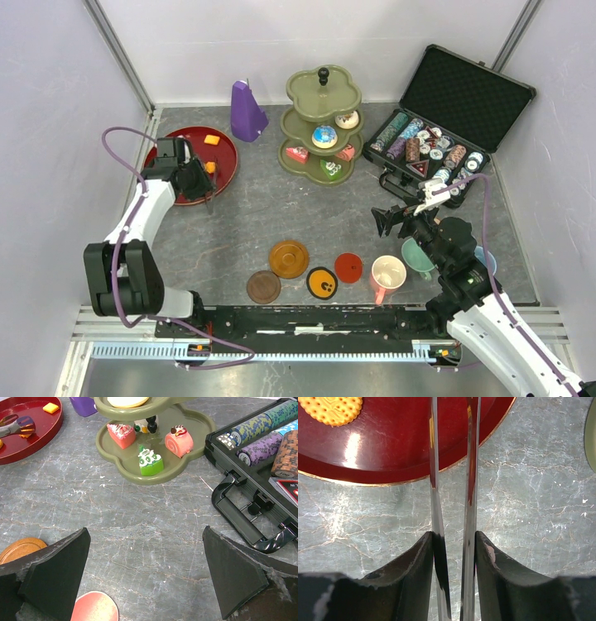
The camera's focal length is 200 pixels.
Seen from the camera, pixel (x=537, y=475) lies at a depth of 27.0 centimetres.
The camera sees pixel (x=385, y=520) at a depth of 23.2 centimetres.
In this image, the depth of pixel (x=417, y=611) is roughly 8.5 centimetres.
